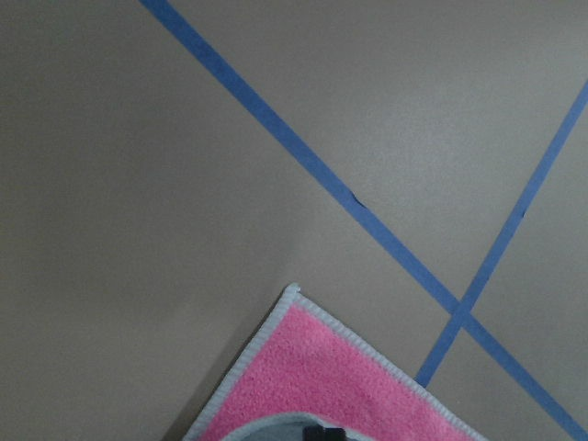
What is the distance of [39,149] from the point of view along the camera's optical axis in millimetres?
183

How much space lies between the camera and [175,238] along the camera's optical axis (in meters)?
0.202

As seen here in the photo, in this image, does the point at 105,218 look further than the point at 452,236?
No

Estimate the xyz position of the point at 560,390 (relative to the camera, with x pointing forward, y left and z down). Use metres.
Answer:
(0.291, -0.183, 0.116)

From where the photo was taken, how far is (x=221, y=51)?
21.7 centimetres

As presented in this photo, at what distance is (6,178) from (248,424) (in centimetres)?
15.3

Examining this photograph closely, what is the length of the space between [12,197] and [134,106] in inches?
2.57

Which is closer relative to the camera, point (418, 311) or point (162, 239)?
point (162, 239)

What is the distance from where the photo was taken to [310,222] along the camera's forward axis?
0.229m

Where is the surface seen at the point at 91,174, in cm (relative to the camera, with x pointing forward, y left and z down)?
(19.0, 9.0, -2.2)

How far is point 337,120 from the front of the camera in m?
0.240

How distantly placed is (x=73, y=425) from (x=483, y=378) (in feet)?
0.753

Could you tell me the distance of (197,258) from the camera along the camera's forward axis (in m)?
0.205

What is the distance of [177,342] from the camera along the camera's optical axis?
0.199m

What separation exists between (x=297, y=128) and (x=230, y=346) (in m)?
0.119

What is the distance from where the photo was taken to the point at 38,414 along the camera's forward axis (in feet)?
0.577

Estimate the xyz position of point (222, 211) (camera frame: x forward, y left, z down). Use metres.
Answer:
(0.211, 0.035, -0.005)

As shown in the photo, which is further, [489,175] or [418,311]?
[489,175]

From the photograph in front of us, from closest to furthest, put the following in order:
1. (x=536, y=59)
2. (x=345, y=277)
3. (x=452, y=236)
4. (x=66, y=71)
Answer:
1. (x=66, y=71)
2. (x=345, y=277)
3. (x=452, y=236)
4. (x=536, y=59)

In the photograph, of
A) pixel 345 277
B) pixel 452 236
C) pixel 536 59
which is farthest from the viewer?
pixel 536 59

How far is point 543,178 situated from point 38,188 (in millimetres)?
309

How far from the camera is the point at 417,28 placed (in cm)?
26.7
